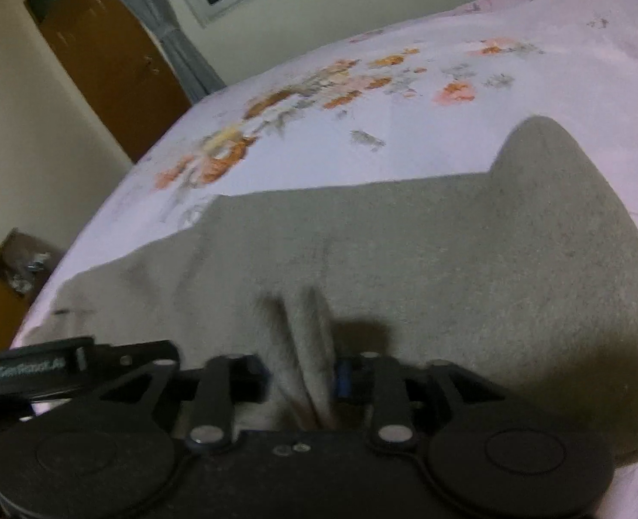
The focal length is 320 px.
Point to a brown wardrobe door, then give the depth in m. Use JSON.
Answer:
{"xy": [109, 62], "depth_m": 1.601}

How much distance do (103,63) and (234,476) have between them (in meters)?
2.65

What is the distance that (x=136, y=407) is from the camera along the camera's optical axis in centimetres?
5.9

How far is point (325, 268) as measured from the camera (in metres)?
0.21

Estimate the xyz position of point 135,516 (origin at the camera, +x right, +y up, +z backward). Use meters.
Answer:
(-0.027, -0.039, -0.030)

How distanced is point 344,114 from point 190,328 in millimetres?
319

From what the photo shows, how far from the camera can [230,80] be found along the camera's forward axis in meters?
1.75

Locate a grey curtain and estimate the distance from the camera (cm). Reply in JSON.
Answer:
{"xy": [182, 49], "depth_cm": 147.8}

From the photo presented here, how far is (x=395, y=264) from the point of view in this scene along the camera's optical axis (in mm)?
185

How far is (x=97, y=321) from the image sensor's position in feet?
0.95

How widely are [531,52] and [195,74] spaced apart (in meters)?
1.84

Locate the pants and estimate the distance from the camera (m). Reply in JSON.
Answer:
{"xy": [461, 255], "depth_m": 0.175}

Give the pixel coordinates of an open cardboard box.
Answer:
(6, 276)

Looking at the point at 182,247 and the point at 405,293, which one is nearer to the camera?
the point at 405,293

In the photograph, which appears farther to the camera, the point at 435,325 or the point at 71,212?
the point at 71,212

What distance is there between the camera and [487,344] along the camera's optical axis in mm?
130

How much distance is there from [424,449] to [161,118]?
2470mm

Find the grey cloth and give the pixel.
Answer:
(306, 332)

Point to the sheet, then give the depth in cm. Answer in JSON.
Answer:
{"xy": [311, 156], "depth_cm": 34.8}

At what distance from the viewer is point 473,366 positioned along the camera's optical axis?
0.12 metres

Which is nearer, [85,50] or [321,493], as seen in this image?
[321,493]

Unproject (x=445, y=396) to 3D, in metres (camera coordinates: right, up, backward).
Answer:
(0.032, -0.034, -0.070)

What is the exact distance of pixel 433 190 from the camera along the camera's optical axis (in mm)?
205
